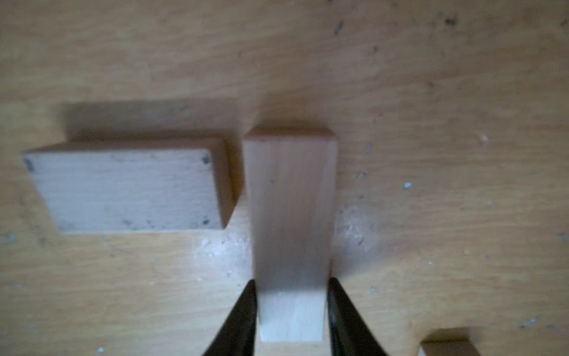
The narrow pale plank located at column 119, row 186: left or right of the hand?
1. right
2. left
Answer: 2. left
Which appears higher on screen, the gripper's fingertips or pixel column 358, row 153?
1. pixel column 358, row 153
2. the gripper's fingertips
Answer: 1. pixel column 358, row 153
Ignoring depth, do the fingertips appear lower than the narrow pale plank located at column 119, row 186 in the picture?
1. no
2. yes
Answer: 2. yes
